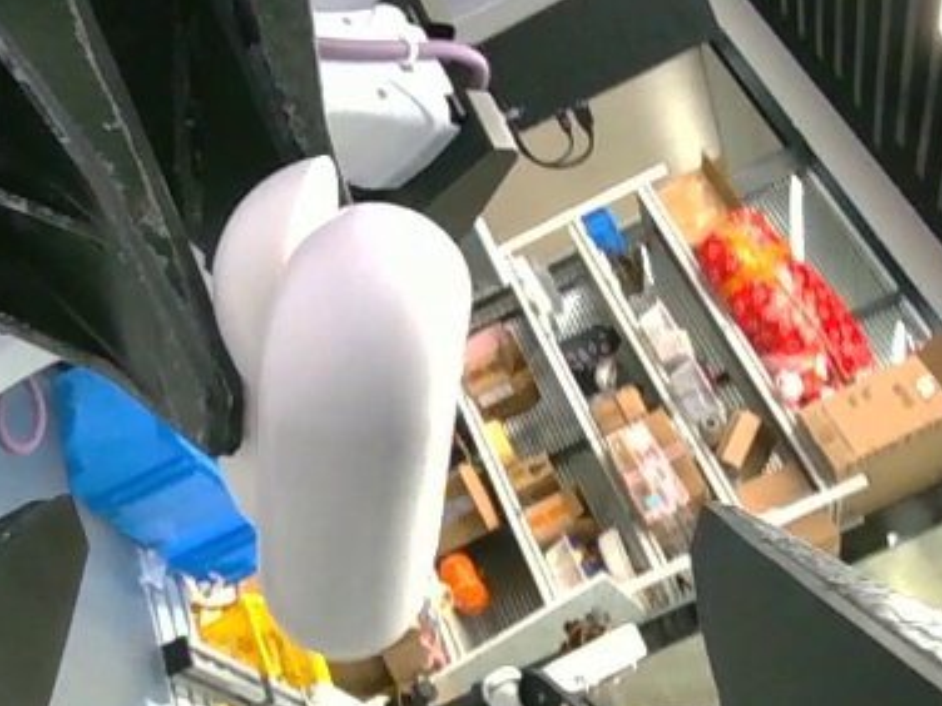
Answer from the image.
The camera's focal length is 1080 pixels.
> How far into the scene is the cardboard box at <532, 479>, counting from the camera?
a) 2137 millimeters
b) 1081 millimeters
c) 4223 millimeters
c
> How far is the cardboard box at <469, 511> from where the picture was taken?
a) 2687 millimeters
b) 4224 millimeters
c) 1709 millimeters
b
